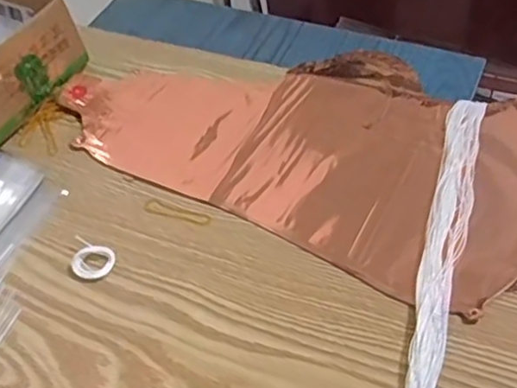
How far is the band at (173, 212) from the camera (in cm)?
46.2
